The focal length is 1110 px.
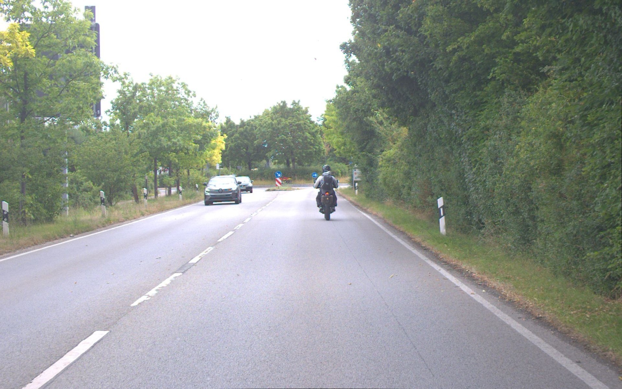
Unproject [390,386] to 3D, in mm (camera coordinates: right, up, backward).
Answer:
(578, -1375, -7853)

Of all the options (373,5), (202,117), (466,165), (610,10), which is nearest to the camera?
(610,10)

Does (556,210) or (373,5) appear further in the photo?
(373,5)

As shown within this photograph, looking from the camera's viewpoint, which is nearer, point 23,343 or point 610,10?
point 23,343

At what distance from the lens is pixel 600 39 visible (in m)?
12.0

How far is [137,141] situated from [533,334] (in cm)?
4196

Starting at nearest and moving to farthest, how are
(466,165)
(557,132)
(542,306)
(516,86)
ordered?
(542,306)
(557,132)
(516,86)
(466,165)

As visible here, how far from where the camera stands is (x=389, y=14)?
25.0 m

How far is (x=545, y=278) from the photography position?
1545 cm

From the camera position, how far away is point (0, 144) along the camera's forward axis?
28.2 metres

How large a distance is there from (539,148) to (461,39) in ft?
18.3

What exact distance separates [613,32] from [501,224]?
37.4ft

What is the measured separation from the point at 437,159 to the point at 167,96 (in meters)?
36.1

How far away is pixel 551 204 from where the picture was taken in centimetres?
1669

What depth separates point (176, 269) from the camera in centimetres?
1708

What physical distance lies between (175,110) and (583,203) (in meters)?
54.4

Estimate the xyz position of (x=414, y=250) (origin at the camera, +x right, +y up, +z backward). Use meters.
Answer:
(2.07, -1.16, -21.77)

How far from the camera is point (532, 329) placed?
35.3 feet

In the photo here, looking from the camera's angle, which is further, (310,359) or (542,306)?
(542,306)

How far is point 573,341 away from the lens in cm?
1010

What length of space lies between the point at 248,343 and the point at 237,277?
20.4 ft

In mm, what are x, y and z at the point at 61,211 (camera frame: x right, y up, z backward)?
(-7726, -654, -34678)

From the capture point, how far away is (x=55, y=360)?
29.2 feet
